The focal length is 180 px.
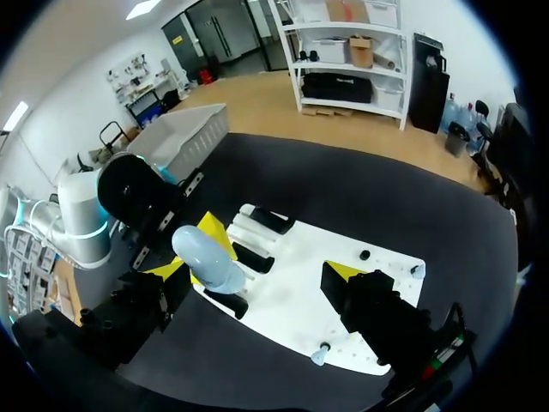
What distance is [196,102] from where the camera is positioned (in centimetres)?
306.7

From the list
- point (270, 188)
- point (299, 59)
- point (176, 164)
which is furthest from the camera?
point (299, 59)

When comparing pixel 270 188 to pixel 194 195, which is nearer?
pixel 270 188

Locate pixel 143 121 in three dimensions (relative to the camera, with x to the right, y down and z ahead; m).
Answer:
(-2.461, -1.633, 2.898)

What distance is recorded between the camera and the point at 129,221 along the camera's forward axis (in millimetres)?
162

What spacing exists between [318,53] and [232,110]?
1447mm

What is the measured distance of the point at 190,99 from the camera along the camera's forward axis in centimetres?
334.0

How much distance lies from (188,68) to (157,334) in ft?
17.139

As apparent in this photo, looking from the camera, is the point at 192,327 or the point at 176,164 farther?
the point at 176,164

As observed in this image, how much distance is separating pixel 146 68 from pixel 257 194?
16.380 feet

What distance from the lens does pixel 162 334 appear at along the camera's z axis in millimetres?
198

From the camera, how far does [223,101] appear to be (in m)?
2.607

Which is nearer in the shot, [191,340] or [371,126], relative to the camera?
[191,340]

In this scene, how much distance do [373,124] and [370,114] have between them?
197 mm

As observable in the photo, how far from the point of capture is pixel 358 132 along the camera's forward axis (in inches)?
55.96

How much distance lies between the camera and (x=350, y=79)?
1393 mm

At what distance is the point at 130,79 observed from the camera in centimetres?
267.3

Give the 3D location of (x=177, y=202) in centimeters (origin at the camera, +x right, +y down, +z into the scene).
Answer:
(-9.4, 0.2, 18.3)

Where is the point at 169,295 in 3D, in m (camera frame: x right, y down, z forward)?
(-0.047, 0.048, 0.073)

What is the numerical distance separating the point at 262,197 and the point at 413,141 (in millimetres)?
1742

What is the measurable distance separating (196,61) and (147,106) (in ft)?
5.290

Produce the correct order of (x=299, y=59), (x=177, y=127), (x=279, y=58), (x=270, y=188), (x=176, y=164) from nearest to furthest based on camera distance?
(x=270, y=188)
(x=176, y=164)
(x=177, y=127)
(x=299, y=59)
(x=279, y=58)

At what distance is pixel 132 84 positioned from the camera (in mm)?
2773
